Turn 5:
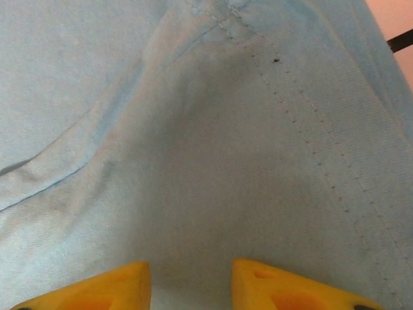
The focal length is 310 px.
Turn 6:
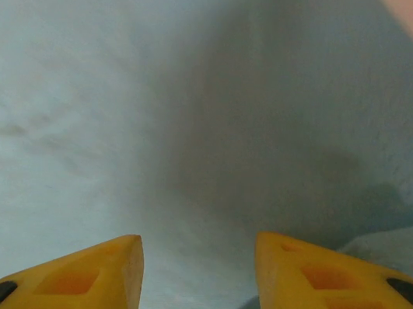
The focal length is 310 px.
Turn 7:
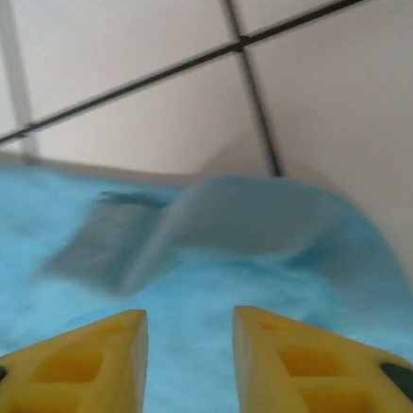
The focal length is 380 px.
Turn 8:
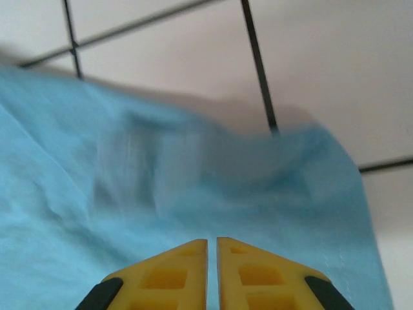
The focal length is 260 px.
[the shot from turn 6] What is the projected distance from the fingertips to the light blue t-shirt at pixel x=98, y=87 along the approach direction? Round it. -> ~6 cm
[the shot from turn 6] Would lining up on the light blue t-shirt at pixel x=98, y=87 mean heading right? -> no
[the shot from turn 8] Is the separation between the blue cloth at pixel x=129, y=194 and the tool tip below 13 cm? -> yes
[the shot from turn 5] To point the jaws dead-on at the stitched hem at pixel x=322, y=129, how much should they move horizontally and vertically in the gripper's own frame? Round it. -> right: 4 cm; up: 4 cm
